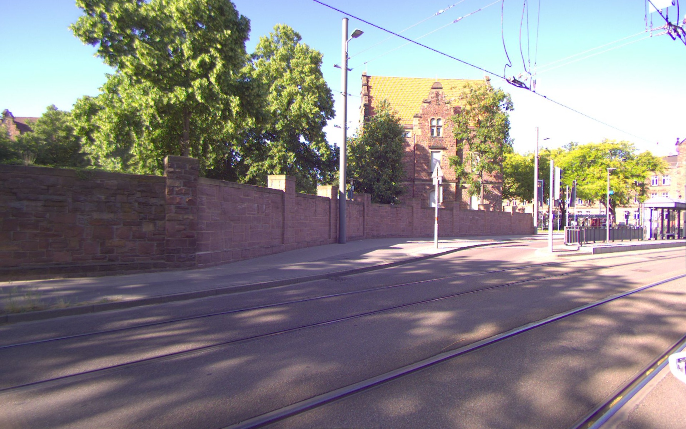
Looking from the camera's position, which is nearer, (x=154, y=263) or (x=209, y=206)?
(x=154, y=263)

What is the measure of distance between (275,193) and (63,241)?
20.5ft

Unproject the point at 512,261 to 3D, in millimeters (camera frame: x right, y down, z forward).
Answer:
(5910, 1493, 12431)

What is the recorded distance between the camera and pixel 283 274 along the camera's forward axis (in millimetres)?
8389

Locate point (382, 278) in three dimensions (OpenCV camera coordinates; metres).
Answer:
(0.93, 1.47, 8.81)

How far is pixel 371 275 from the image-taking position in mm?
9104

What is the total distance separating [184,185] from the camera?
892 cm

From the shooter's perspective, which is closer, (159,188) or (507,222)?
(159,188)

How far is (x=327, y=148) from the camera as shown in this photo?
3216 cm

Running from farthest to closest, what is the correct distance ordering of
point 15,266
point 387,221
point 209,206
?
1. point 387,221
2. point 209,206
3. point 15,266

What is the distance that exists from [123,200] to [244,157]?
28376 mm

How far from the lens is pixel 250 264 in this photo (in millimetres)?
9571

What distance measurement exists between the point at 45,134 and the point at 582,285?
76.1 m

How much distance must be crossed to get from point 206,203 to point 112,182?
2171 millimetres

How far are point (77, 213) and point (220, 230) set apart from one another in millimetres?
3252

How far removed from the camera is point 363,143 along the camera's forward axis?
27141mm

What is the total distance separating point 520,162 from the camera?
60459 millimetres

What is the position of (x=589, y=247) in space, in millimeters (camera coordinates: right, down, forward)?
(11796, 1416, 16994)

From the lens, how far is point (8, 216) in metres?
7.19

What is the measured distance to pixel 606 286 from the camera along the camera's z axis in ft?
26.6

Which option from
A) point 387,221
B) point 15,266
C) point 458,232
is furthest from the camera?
point 458,232

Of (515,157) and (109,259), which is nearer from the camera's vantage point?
(109,259)

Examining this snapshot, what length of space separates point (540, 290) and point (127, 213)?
951 centimetres
